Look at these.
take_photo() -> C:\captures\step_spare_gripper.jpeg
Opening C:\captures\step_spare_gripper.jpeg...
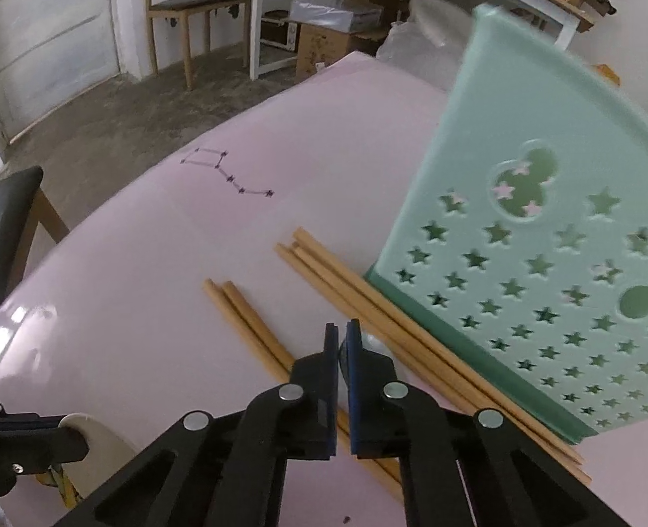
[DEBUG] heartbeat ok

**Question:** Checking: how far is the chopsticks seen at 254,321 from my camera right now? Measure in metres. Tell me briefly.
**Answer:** Roughly 0.149 metres from the viewpoint.

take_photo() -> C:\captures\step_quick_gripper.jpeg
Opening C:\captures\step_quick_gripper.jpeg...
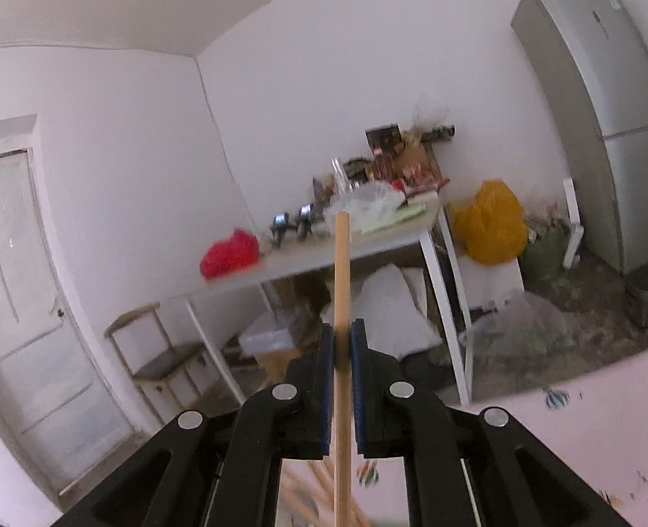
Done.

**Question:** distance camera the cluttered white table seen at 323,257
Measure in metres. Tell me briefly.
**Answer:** 0.926 metres or so.

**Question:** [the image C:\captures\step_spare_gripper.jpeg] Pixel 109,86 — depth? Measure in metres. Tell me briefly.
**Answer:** Estimated at 1.125 metres.

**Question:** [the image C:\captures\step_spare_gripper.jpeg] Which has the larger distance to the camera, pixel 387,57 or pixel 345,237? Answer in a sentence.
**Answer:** I'd go with pixel 387,57.

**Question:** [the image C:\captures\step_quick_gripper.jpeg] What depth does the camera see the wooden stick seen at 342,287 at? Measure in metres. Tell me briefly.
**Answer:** Approximately 0.139 metres.

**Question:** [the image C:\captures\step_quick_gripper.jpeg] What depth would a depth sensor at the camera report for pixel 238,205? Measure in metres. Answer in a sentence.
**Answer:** Its depth is about 2.534 metres.

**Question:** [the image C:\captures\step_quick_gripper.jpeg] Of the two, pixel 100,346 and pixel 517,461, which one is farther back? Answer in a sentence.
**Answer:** Pixel 100,346 is more distant.

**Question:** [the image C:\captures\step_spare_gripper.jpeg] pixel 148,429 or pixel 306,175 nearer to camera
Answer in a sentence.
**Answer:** It looks like pixel 148,429 is nearer.

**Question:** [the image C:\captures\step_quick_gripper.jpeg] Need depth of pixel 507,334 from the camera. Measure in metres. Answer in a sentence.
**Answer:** It's about 1.047 metres away.

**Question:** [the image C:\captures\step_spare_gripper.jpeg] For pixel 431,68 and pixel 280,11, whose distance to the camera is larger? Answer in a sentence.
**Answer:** Pixel 280,11 lies farther out.

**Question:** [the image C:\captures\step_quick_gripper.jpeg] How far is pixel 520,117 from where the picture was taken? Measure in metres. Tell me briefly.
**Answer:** Somewhere near 1.477 metres.

